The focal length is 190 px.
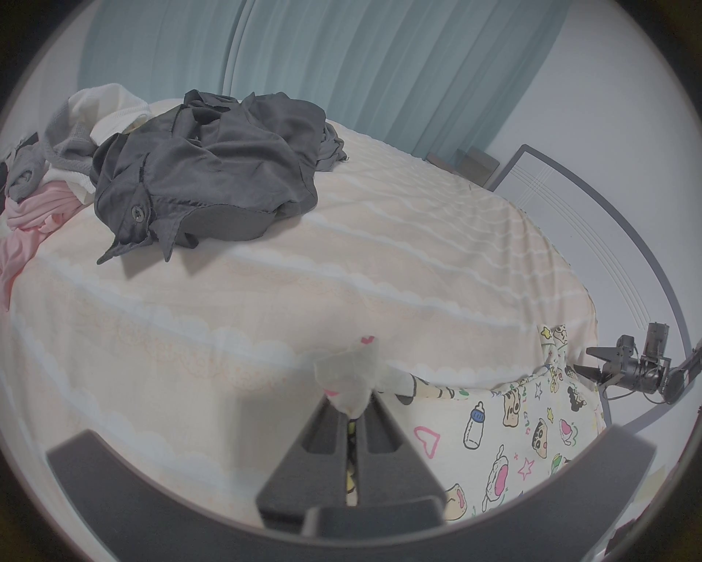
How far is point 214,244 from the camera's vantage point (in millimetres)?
142

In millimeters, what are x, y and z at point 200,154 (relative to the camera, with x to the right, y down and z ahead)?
(-127, -107, 116)

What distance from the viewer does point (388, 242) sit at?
0.234 m

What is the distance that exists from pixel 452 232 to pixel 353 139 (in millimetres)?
521

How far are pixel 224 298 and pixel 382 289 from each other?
133 millimetres

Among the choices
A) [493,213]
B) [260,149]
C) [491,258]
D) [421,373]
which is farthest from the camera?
[493,213]

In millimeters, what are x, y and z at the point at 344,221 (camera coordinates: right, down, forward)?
(-7, -74, 228)

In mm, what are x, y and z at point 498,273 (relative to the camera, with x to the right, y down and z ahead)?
(292, -15, 315)

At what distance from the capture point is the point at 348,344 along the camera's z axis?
13.2 centimetres

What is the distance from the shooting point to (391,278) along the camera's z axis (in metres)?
0.192

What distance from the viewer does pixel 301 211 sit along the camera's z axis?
199 millimetres

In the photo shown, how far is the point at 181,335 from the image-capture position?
0.303 ft

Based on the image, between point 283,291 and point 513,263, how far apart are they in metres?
0.510

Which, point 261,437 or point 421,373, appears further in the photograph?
point 421,373

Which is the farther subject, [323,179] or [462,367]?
[323,179]

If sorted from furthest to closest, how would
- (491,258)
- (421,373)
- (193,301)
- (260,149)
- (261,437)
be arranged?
(491,258) → (260,149) → (421,373) → (193,301) → (261,437)

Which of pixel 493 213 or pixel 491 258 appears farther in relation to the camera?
pixel 493 213

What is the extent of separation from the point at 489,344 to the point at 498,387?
0.170 feet

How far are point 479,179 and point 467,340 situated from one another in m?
1.333

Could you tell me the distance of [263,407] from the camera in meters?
0.089

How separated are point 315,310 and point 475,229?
48.5cm

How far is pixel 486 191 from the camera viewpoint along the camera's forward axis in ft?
2.071

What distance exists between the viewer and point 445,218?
0.381 m
